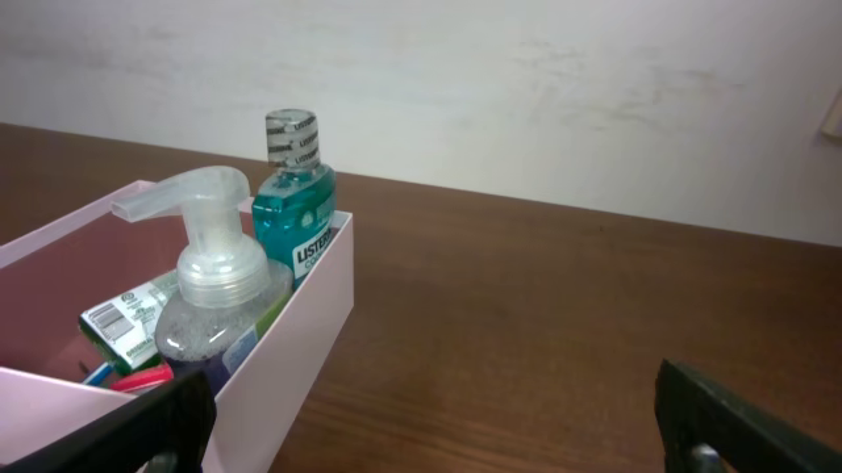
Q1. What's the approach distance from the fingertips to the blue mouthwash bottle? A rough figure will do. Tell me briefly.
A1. About 0.18m, forward only.

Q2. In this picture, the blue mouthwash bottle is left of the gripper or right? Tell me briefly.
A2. Left!

